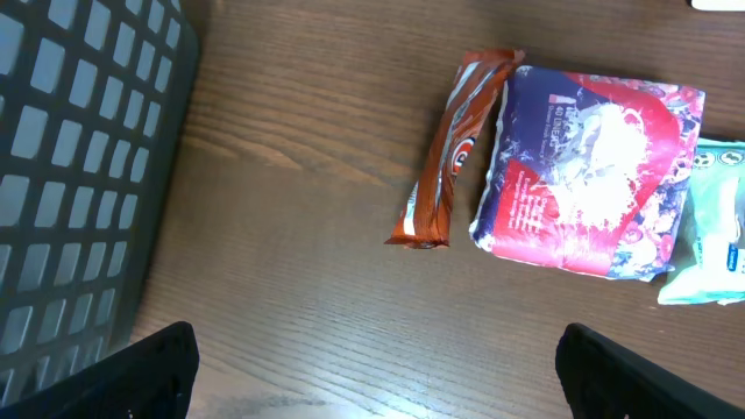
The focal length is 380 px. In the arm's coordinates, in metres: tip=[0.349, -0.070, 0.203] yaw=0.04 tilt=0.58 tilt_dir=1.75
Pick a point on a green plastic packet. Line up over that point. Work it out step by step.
Green plastic packet: pixel (707, 278)
Spot straight below the gripper: (398, 281)
Gap right in the picture: about 0.204 m
Gap up in the picture: about 0.008 m
Picture right, in the arm's axes = (cos(yaw), sin(yaw)) = (cos(0.04), sin(0.04)) = (0.999, 0.040)
Picture up, in the arm's axes = (-sin(yaw), cos(yaw)) = (-0.040, 0.999)
Move = gap right * picture right + gap up * picture up = 0.204 * (0.999, 0.040) + 0.008 * (-0.040, 0.999) = (0.203, 0.016) m
Target = tip + move = (0.349, -0.070) + (0.203, 0.016) = (0.552, -0.054) m
Length of the move = sqrt(0.203^2 + 0.016^2) = 0.204 m
Lined up before the move (within 0.02 m)? 0.204 >= 0.02, so no
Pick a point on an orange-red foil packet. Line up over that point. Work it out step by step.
Orange-red foil packet: pixel (423, 226)
Spot straight below the gripper: (398, 281)
Gap right in the picture: about 0.019 m
Gap up in the picture: about 0.042 m
Picture right, in the arm's axes = (cos(yaw), sin(yaw)) = (cos(0.04), sin(0.04)) = (0.999, 0.040)
Picture up, in the arm's axes = (-sin(yaw), cos(yaw)) = (-0.040, 0.999)
Move = gap right * picture right + gap up * picture up = 0.019 * (0.999, 0.040) + 0.042 * (-0.040, 0.999) = (0.017, 0.043) m
Target = tip + move = (0.349, -0.070) + (0.017, 0.043) = (0.366, -0.027) m
Length of the move = sqrt(0.017^2 + 0.043^2) = 0.046 m
Lined up before the move (within 0.02 m)? 0.046 >= 0.02, so no
